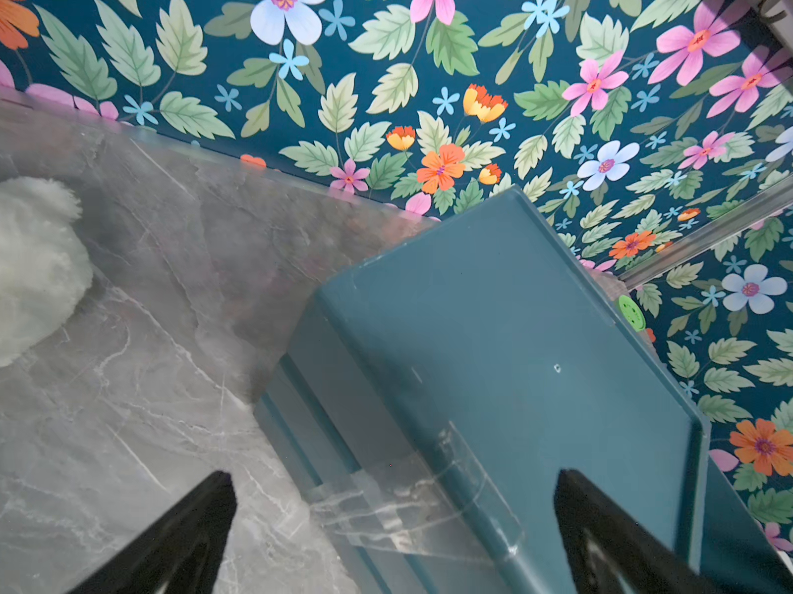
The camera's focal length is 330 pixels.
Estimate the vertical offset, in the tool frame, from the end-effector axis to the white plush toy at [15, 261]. up by 2.0 cm
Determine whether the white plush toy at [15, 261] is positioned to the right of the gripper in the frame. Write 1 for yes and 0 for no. 0
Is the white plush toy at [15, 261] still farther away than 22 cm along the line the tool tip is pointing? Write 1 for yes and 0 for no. 0
